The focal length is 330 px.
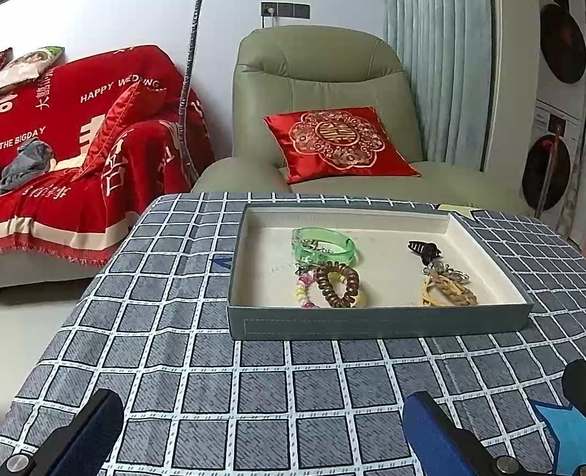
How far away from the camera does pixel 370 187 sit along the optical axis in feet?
2.90

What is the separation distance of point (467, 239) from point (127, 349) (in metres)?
0.41

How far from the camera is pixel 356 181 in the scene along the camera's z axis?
927mm

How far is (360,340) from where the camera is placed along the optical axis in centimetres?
26.7

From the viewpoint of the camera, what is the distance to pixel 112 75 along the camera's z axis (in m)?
1.29

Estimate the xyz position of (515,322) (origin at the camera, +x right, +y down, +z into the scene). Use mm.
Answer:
(223, 71, 271)

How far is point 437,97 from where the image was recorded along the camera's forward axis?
4.181ft

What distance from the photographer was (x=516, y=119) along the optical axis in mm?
1138

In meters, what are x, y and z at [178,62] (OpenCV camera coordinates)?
(-0.574, -0.963, 1.541)

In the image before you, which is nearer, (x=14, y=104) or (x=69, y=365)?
(x=69, y=365)

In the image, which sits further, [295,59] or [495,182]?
[295,59]

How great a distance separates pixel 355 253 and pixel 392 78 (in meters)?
1.26

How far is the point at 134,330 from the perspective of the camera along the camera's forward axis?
0.882ft

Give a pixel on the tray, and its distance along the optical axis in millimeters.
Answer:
(376, 323), 259 millimeters

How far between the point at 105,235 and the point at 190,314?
30.13 inches

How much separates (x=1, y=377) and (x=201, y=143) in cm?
127.4

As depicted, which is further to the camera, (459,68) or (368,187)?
(459,68)

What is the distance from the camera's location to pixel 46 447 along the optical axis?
2.16 inches
